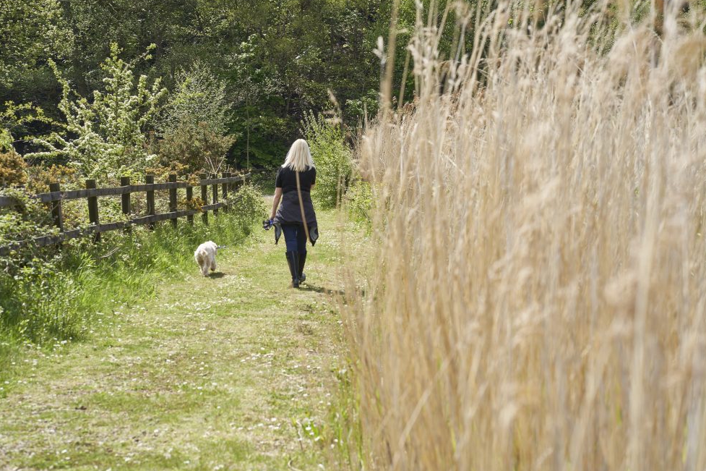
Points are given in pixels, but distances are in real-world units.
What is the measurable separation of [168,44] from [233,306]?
65253 millimetres

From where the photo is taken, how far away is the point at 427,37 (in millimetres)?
4601

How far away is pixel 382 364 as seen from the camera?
17.0 feet

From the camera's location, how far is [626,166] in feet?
15.6

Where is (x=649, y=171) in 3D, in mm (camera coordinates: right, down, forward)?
(803, -174, 4041)

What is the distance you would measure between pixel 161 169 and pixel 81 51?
1939 inches

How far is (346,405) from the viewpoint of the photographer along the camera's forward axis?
6.66 m

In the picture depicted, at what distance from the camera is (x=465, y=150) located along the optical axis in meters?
5.00

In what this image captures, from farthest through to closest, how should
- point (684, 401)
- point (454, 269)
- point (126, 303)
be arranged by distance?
point (126, 303) → point (454, 269) → point (684, 401)

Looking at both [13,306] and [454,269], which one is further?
[13,306]

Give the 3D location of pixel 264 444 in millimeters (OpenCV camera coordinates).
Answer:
(-464, 1091, 7790)

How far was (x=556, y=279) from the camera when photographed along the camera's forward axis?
10.4 ft

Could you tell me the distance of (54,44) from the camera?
60.2 meters

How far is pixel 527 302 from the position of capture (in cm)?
346

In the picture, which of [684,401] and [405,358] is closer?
[684,401]

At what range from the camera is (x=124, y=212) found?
20.0 metres

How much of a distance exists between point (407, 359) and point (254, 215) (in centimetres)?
2660

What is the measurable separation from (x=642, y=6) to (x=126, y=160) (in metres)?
19.5

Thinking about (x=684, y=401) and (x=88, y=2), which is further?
(x=88, y=2)

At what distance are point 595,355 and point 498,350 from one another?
228 millimetres

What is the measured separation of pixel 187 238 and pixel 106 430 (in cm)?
1354

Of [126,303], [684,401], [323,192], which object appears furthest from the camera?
[323,192]

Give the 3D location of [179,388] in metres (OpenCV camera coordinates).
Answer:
(-1.12, 0.99, 9.67)
